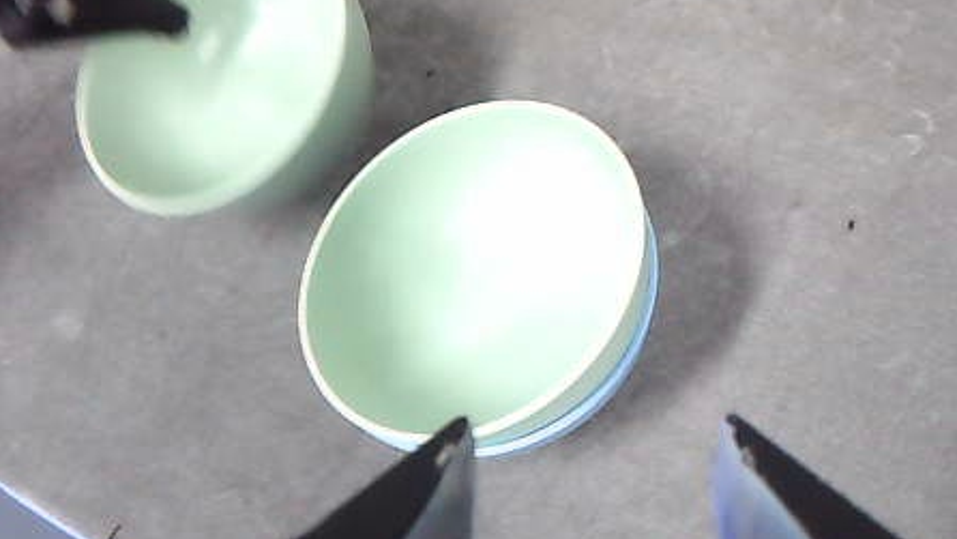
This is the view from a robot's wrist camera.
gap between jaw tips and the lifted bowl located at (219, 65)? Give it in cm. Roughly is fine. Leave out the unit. 40
